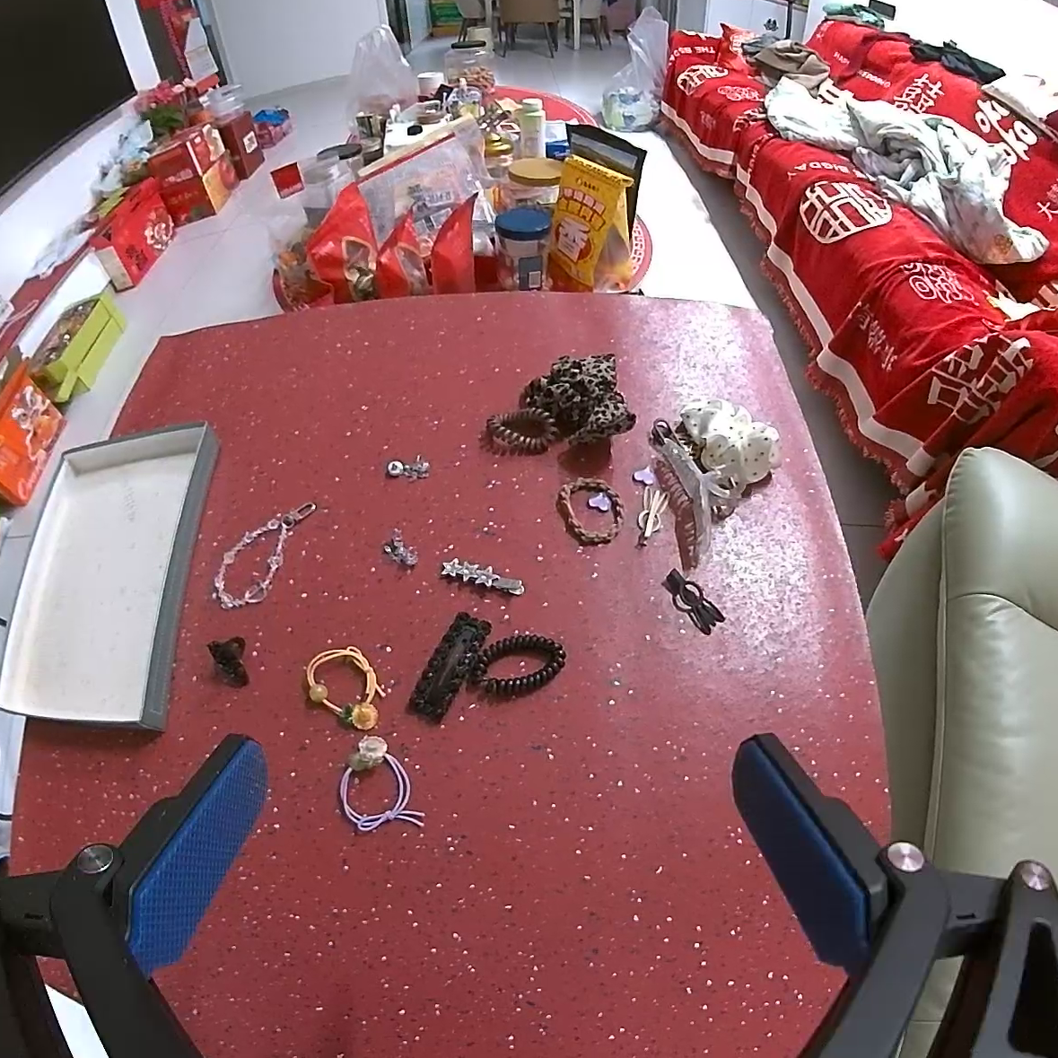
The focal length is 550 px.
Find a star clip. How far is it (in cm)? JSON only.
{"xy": [481, 577], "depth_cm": 40.9}
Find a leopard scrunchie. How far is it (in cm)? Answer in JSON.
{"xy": [579, 397], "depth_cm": 44.2}
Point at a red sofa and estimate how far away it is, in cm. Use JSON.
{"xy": [894, 300], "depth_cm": 79.6}
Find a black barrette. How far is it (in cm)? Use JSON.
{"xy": [450, 662], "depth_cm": 38.5}
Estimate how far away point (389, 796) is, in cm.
35.2
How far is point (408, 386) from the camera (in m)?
0.507
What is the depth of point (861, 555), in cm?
101.1
